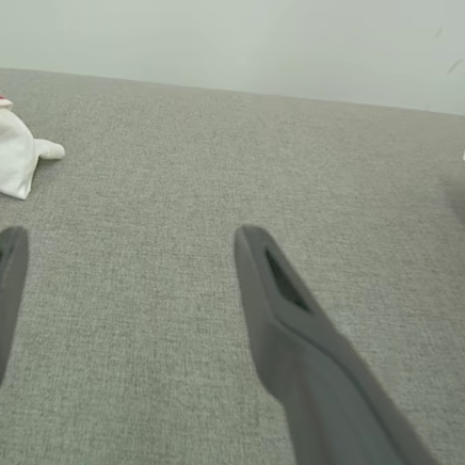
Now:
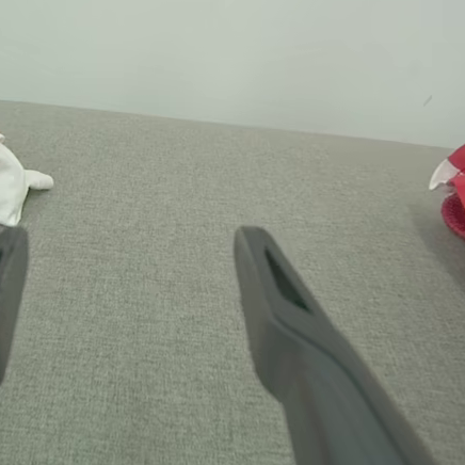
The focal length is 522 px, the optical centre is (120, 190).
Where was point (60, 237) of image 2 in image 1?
[72, 209]
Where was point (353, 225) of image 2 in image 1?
[382, 196]
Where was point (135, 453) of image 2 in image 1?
[156, 438]
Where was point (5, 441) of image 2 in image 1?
[17, 424]
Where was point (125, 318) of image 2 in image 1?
[142, 294]
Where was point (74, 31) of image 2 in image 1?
out of view
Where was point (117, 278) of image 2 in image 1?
[134, 252]
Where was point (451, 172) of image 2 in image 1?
out of view
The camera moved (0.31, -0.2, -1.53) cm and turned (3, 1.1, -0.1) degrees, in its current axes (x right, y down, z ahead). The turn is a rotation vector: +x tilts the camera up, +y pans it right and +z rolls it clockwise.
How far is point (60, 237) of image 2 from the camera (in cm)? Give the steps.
Same point in image 1: (72, 209)
Lens distortion: small
Corrected for the turn = (72, 209) rotated by (-3, -1.1, 0.1) degrees = (62, 236)
Shift in x = 62 − 60 = 2 px, too small to triangulate
Depth by eye ≈ 28.0 cm
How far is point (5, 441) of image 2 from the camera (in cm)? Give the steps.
Same point in image 1: (17, 424)
Lens distortion: small
Corrected for the turn = (17, 424) rotated by (-3, -1.1, 0.1) degrees = (3, 458)
Shift in y = 458 − 441 = 17 px
Pixels from centre = 458 − 190 = 268 px
Depth = (focal length × move down − pixels from centre × move ahead) / shift = (522 × (-0.2) − 268 × (-1.53)) / 17 = (-104.4 − (-410.04)) / 17 = 305.64 / 17 = 18.0 cm
